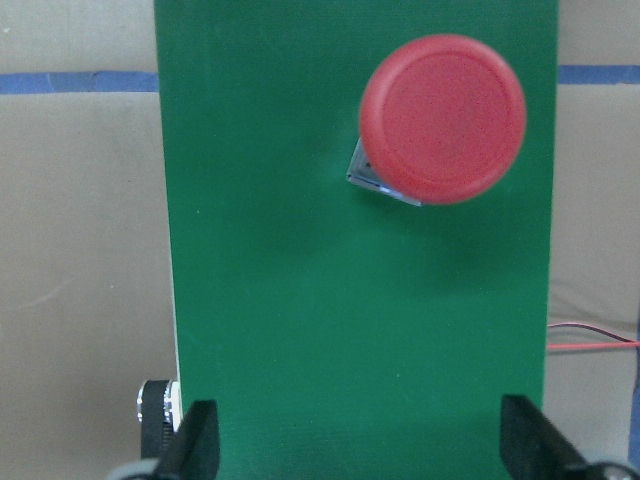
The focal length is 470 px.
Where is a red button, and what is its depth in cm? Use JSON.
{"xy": [443, 110], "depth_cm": 12.3}
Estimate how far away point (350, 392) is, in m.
0.190
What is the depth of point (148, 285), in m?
0.253
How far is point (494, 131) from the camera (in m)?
0.125
